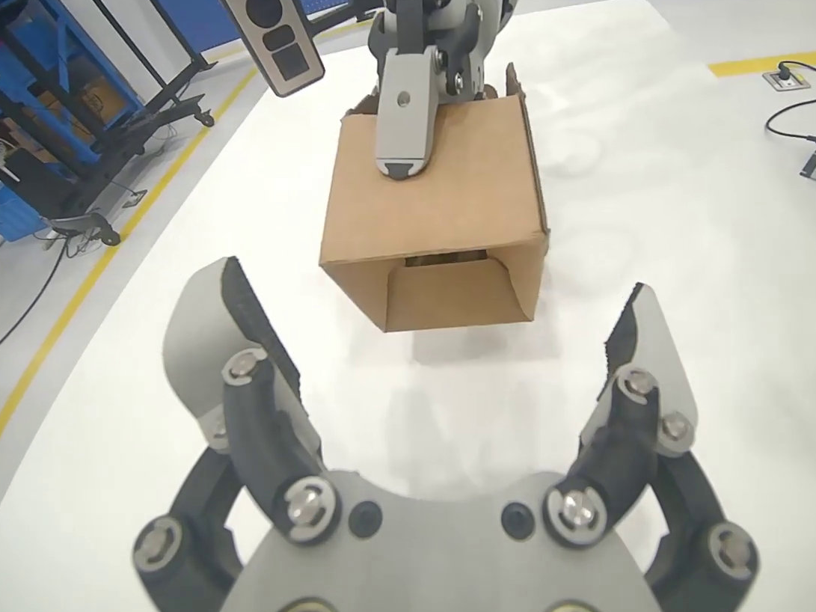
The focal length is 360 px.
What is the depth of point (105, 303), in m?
1.360
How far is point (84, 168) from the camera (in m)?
1.820
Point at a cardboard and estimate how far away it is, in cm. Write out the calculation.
Pixel: (449, 246)
Edge pixels: (324, 227), (540, 189)
Size in pixels = sqrt((540 - 324)**2 + (227 - 189)**2) = 219 px
Actual size ~ 8.0 cm
Depth = focal length * actual size / size in pixels = 360 * 8.0 / 219 = 13.2 cm
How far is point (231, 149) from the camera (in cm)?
47.2
